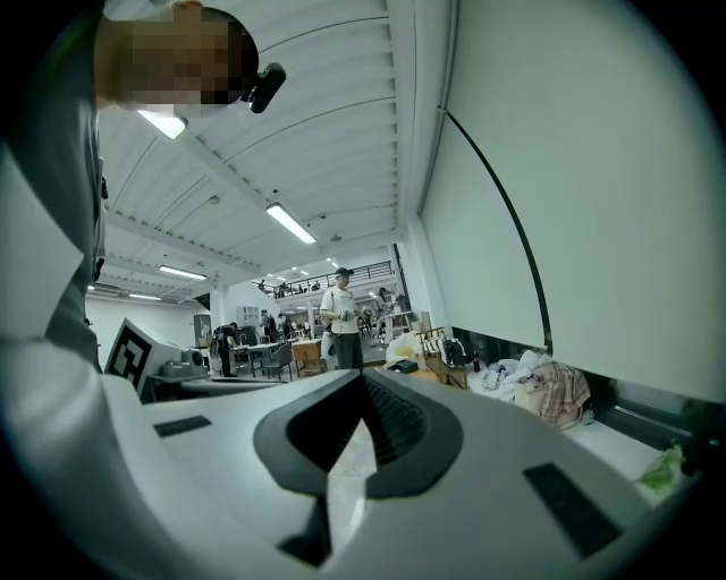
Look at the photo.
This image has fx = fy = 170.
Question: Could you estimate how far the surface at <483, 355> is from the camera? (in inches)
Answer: about 58.0 in

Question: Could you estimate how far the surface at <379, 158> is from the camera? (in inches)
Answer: about 71.5 in

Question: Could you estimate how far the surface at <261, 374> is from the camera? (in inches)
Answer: about 145.4 in

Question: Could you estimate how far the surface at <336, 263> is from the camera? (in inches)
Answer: about 191.9 in

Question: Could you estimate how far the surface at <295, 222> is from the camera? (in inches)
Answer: about 89.2 in

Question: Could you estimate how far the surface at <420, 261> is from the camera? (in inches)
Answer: about 100.9 in

